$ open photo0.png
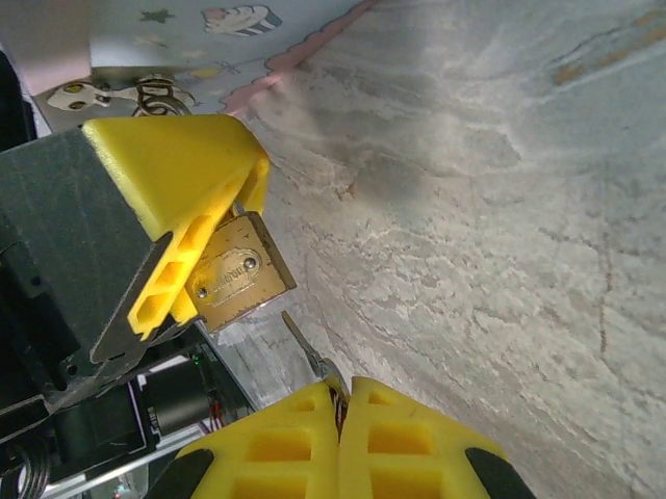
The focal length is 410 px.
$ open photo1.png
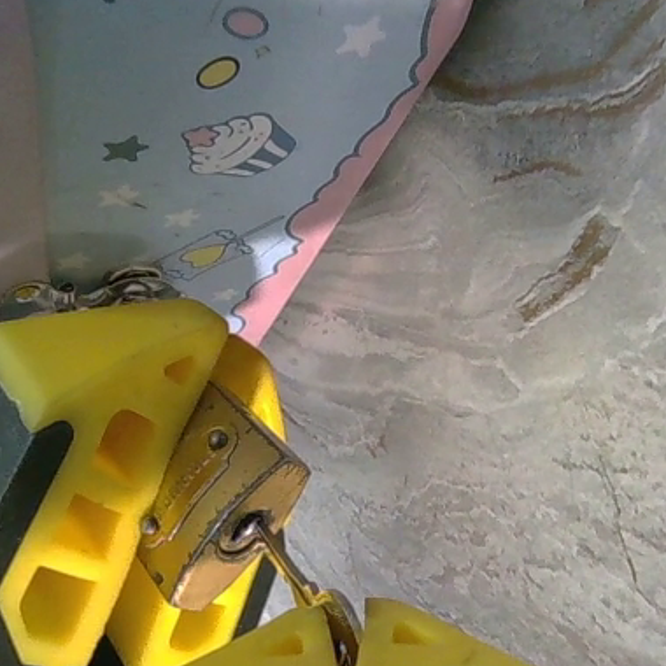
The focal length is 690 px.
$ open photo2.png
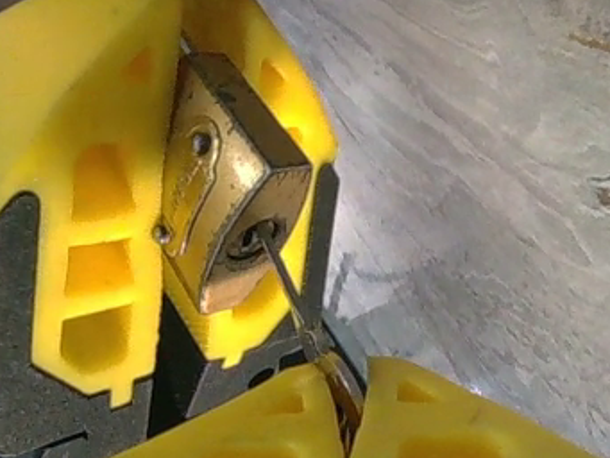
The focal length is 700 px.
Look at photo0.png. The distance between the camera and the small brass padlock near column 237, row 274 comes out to 11.5cm.
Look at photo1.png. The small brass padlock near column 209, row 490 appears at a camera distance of 10.7cm.
